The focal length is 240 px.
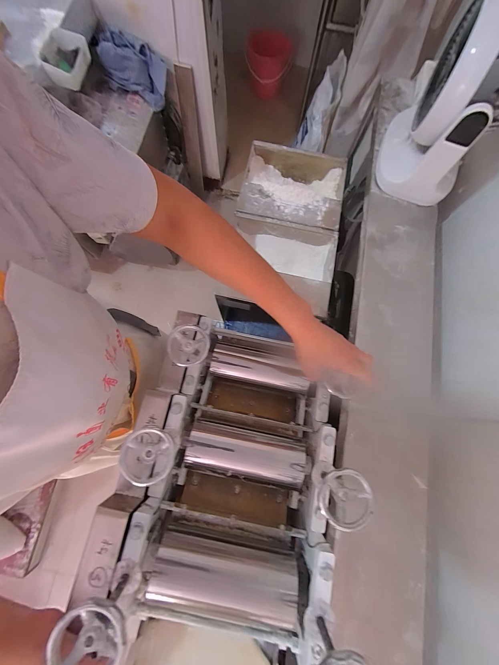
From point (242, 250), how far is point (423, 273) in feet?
1.392

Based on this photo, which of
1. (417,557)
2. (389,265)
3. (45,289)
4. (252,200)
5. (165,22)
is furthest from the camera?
(165,22)

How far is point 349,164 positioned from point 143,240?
1.022 meters

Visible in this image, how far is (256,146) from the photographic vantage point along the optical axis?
71.9cm

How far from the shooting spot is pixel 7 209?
201 mm

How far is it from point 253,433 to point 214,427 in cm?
8.1

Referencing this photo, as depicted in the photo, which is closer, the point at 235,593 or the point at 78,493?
the point at 235,593

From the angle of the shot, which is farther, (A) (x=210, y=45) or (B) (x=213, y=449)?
(A) (x=210, y=45)

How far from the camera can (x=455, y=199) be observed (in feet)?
2.060

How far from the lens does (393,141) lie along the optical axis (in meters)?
0.583

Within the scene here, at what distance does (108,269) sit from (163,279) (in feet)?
1.181

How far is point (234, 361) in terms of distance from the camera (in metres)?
0.554

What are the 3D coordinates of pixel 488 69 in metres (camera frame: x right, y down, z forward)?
(0.375, -0.413, 0.376)

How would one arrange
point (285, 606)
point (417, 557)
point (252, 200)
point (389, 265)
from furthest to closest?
point (252, 200) → point (389, 265) → point (417, 557) → point (285, 606)

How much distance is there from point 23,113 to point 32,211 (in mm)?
74

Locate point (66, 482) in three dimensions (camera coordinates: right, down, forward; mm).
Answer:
(-1067, 876, 1398)

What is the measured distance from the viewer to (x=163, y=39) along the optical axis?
0.968 m

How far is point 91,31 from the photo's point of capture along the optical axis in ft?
3.116

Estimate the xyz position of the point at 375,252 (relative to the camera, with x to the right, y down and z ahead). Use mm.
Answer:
(288, -183, 549)

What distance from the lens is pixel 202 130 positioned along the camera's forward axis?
1.309 m

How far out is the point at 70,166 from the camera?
21.0 cm

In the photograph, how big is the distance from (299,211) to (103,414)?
64.5 cm

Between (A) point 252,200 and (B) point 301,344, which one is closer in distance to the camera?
(B) point 301,344
